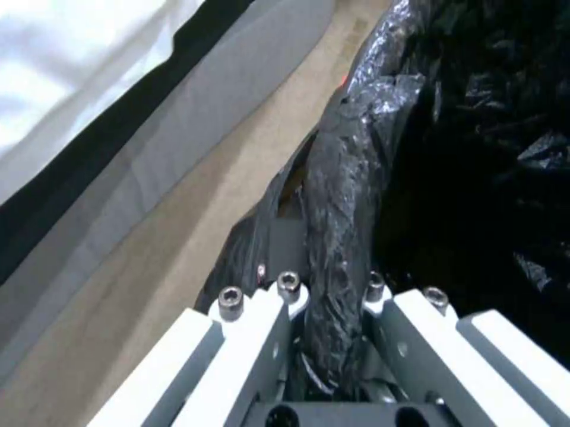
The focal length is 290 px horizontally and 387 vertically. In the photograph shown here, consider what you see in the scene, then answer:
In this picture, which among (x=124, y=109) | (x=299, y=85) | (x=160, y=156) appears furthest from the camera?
(x=299, y=85)

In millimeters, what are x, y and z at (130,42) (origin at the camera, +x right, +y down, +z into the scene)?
(-172, -143, 319)

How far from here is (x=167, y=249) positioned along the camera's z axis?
0.558 meters

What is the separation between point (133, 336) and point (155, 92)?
0.986ft

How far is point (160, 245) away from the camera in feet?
1.841

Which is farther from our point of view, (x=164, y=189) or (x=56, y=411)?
(x=164, y=189)

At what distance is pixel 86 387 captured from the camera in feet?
1.436

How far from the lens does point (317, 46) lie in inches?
36.80

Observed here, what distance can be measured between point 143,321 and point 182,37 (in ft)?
1.172

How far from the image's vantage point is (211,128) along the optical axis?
2.152 feet

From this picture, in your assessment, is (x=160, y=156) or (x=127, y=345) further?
(x=160, y=156)

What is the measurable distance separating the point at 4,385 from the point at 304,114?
70.2cm

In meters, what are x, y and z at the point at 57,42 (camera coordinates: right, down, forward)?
(-0.199, -0.112, 0.249)

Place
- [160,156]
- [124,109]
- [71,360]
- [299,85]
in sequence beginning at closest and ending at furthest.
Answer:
[124,109] → [71,360] → [160,156] → [299,85]

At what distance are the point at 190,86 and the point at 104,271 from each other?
0.303 meters

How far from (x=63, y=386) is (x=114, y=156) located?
0.276 metres

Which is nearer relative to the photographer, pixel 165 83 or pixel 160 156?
pixel 165 83

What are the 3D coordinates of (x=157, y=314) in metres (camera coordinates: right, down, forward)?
(-0.222, 0.131, 0.498)

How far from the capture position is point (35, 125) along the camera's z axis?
25.2 centimetres

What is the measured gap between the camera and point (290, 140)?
2.362 ft

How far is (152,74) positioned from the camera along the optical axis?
16.44 inches

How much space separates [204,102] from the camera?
23.66 inches

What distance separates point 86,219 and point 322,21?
2.580 feet
